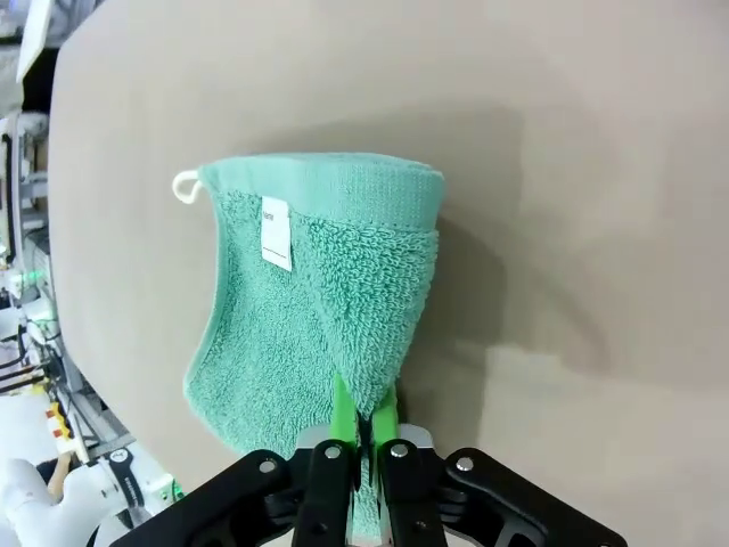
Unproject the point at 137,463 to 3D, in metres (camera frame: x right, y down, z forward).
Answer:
(-0.435, 0.343, 0.646)

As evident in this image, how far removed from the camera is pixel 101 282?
0.450 m

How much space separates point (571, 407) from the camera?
0.155 metres

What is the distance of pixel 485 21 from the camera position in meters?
0.144

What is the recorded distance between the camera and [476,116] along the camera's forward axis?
0.157 m

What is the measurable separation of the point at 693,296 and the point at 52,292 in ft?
6.326

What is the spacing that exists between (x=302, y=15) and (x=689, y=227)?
0.217 meters

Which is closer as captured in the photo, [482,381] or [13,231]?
[482,381]

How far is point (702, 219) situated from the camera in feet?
0.369

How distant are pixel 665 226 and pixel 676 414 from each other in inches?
2.99

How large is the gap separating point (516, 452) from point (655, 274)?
0.102 m

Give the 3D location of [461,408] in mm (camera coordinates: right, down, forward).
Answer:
(45, 60, 187)

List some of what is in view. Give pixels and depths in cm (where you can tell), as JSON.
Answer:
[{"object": "mint green towel", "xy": [309, 309]}, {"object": "white label", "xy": [275, 231], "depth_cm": 19.2}]

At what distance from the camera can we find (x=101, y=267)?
44.1cm

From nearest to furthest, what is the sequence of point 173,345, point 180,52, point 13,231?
1. point 180,52
2. point 173,345
3. point 13,231

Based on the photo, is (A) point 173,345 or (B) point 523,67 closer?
(B) point 523,67

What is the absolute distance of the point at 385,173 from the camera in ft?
0.397

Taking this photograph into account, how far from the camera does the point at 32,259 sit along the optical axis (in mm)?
1597
